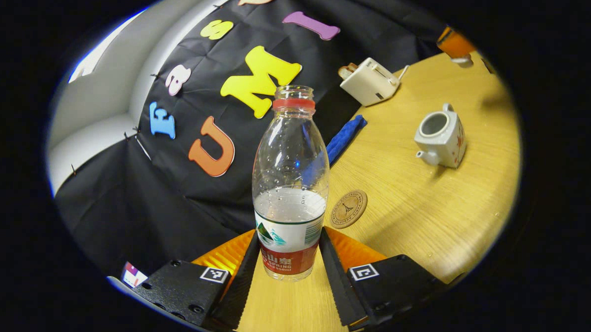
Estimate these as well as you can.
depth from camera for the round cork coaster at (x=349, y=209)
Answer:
0.285 metres.
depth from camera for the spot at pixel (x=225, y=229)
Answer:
0.750 metres.
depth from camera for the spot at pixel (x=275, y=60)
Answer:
0.536 metres.
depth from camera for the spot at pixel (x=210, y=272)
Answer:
0.061 metres.
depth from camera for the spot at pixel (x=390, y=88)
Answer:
0.381 metres.
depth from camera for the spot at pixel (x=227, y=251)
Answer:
0.095 metres.
